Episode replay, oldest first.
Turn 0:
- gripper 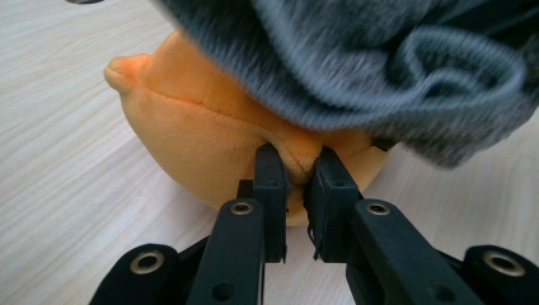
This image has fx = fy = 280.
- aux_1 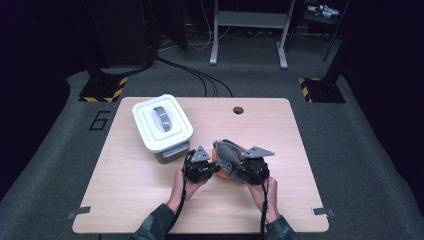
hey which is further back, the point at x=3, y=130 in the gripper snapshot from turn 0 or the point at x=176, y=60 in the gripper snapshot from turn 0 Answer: the point at x=3, y=130 in the gripper snapshot from turn 0
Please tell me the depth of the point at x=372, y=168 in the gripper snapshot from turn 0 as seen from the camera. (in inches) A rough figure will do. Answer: about 5 in
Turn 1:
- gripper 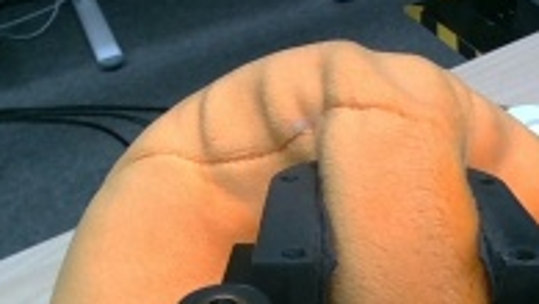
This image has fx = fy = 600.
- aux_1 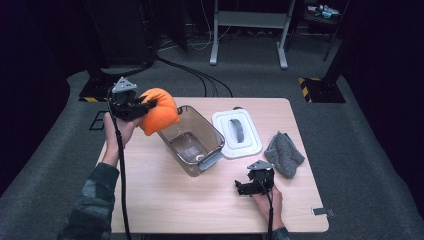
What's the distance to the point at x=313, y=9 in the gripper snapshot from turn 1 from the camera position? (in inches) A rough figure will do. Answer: about 76 in
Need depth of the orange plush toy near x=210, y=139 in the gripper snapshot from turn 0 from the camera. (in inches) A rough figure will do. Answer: about 4 in
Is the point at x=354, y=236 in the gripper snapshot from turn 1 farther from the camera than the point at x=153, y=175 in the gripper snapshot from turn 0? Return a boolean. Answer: false
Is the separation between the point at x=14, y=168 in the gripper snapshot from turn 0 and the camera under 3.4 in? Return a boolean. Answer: false
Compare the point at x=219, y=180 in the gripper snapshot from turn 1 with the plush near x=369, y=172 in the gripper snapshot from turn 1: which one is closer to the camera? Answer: the plush near x=369, y=172 in the gripper snapshot from turn 1
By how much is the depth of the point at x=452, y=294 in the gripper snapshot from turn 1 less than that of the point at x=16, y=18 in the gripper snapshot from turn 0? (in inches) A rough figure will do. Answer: 7 in
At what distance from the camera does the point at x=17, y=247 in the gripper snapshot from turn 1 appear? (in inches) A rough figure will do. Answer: about 52 in
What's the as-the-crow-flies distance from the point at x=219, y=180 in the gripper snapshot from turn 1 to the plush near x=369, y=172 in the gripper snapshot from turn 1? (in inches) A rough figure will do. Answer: about 2 in
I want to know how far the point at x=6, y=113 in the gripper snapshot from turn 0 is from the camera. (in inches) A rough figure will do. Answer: about 8 in
